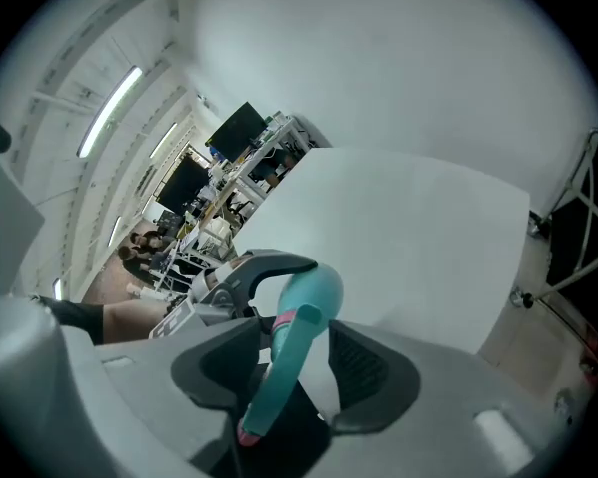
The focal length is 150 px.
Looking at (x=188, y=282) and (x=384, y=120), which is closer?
(x=384, y=120)

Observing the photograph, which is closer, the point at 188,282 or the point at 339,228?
the point at 339,228

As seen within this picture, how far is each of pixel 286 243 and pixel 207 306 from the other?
1.065 feet

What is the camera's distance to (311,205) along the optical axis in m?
0.457

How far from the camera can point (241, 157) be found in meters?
1.445

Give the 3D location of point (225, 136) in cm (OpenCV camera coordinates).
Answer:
(-70.8, -101.0, 123.9)

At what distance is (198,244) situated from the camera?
247.5 centimetres

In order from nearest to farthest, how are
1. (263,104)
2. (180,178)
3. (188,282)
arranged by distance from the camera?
(180,178), (263,104), (188,282)

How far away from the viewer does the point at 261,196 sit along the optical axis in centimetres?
164.1

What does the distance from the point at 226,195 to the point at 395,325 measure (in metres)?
1.551

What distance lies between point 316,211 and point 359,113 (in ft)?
3.576

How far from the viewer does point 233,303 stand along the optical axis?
0.439 ft

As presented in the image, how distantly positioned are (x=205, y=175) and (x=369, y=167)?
1593mm

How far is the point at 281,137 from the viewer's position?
4.517 feet

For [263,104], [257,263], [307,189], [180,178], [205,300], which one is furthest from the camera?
[263,104]

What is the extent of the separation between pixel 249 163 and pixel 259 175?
0.444m

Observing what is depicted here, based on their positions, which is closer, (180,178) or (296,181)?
(296,181)

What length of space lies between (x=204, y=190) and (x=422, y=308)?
1744mm

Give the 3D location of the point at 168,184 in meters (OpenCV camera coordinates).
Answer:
(-1.292, -0.557, 1.183)

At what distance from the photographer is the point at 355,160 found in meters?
0.448

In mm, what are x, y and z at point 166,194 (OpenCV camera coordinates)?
(-1333, -464, 1208)

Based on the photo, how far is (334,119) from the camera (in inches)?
45.16

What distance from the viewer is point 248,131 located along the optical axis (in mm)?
1331
